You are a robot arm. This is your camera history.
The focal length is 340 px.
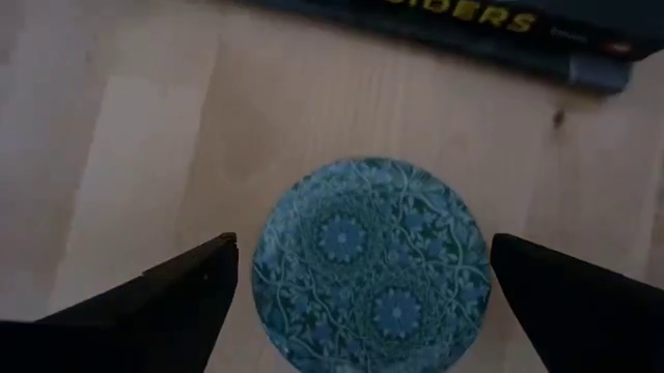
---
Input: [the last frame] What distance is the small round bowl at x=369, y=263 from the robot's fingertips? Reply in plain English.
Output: Distance from the fingertips to the small round bowl at x=369, y=263: 0.017 m.
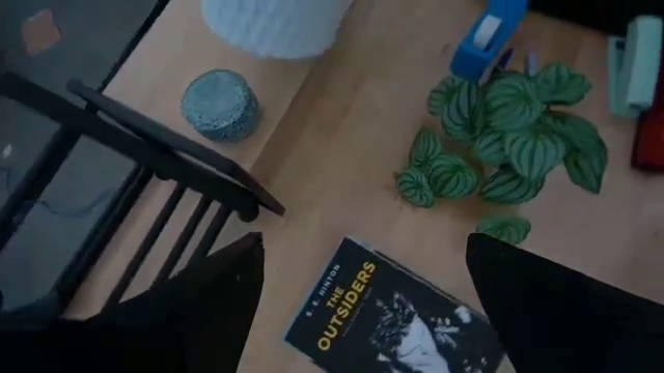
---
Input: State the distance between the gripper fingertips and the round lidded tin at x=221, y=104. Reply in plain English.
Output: The Euclidean distance from the gripper fingertips to the round lidded tin at x=221, y=104 is 0.227 m.
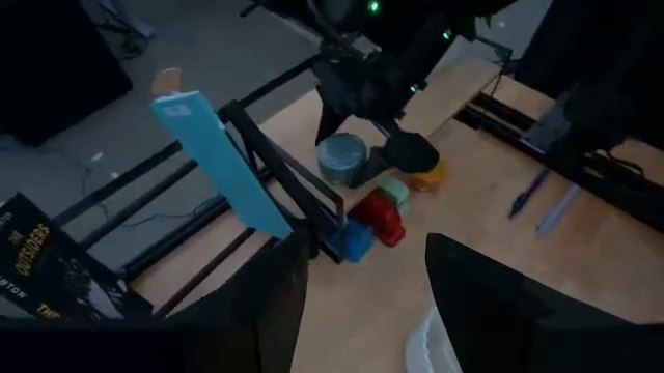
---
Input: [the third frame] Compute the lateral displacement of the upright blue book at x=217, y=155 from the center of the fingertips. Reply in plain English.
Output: The sideways correction needed to align the end effector with the upright blue book at x=217, y=155 is 0.149 m to the left.
